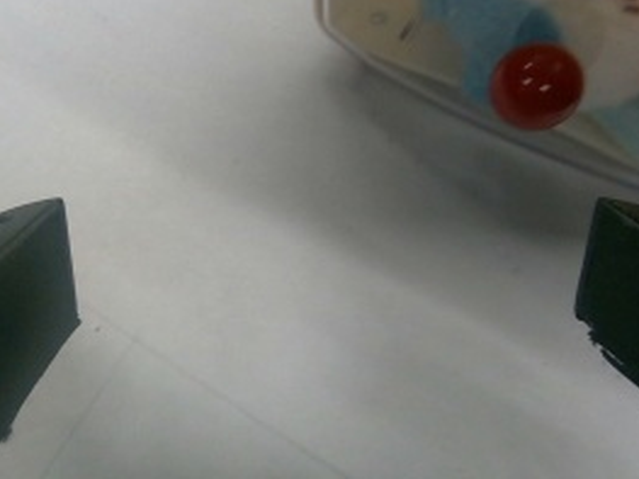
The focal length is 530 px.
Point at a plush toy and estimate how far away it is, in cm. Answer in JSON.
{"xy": [564, 23], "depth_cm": 11.8}
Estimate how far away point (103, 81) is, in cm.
18.4
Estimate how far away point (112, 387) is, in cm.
14.1
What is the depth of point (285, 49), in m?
0.183
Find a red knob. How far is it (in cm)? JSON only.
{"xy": [535, 76], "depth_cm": 10.0}
